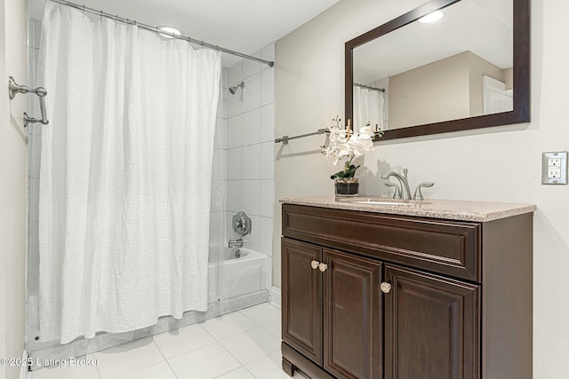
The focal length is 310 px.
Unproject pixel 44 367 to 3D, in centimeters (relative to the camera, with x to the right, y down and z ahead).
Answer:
(-137, 102, 177)

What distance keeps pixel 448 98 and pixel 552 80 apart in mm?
393

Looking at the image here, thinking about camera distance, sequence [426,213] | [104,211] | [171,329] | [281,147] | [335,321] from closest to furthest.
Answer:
1. [426,213]
2. [335,321]
3. [104,211]
4. [171,329]
5. [281,147]

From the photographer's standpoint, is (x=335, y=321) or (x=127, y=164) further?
(x=127, y=164)

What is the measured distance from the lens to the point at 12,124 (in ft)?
4.19

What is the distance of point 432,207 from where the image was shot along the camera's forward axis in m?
1.17

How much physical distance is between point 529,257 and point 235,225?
92.4 inches

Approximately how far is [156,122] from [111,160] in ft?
1.22

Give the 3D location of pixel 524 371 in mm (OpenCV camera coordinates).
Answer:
(957, 725, 1233)

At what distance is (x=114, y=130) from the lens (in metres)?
1.89

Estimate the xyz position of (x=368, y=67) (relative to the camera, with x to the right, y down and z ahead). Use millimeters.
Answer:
(512, -747, 1888)

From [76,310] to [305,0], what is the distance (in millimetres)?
2396

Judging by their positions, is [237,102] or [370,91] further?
[237,102]

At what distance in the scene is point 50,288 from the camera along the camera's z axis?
1.73 metres

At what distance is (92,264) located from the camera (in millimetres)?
1836

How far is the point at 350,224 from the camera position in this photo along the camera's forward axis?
1.37 metres

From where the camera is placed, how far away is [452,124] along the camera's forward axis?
1.50 metres

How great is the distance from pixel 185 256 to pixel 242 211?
98 centimetres

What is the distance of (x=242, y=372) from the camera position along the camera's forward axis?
175 cm

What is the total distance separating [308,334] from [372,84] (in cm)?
147

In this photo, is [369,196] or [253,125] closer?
[369,196]

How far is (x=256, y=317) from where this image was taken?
2.46 metres

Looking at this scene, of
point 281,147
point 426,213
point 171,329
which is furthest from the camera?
point 281,147
